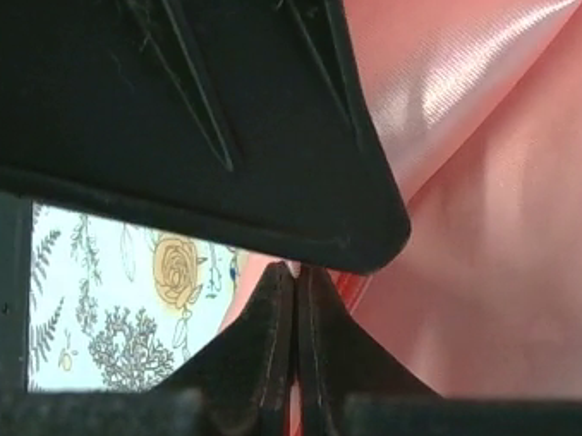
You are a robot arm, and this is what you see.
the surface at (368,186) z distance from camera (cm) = 10.7
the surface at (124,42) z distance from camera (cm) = 8.6
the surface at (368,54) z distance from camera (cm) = 15.3
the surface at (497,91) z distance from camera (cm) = 13.5
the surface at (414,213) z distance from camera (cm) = 15.0
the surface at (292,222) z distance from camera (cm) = 10.1
